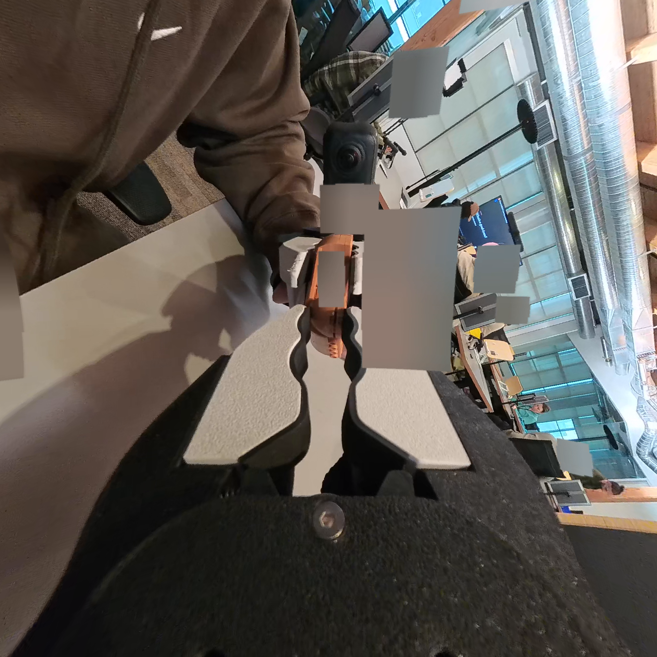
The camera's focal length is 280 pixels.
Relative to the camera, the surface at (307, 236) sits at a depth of 23 cm.
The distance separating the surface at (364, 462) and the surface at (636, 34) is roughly 580 cm.
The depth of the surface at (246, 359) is 9 cm.
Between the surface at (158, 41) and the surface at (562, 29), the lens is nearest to the surface at (158, 41).
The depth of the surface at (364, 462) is 7 cm.
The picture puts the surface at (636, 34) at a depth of 317 cm.
